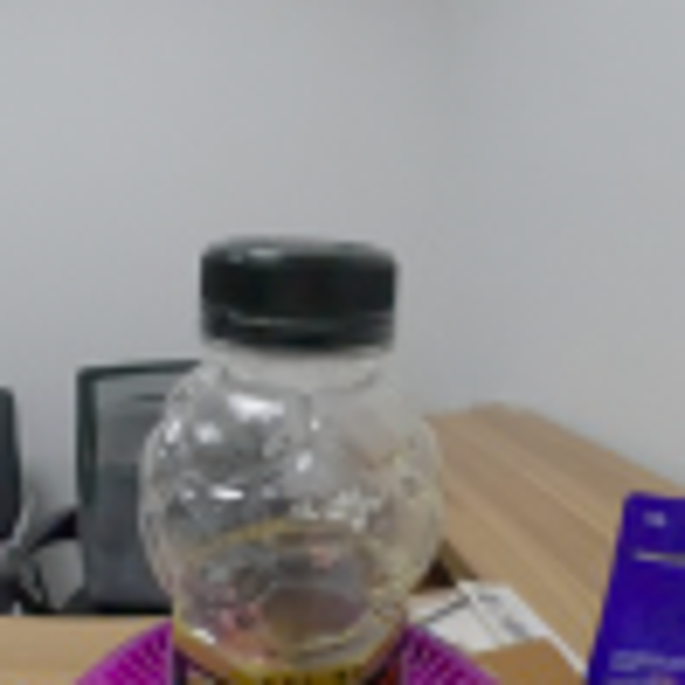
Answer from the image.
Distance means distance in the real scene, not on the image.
The distance from the spot at [439, 93] to the spot at [65, 121] is 3.6 ft.
The distance from the spot at [231, 204] to the spot at [467, 626] is 4.3 ft.
The distance from the spot at [460, 190] to the spot at [155, 390] is 3.5 ft.
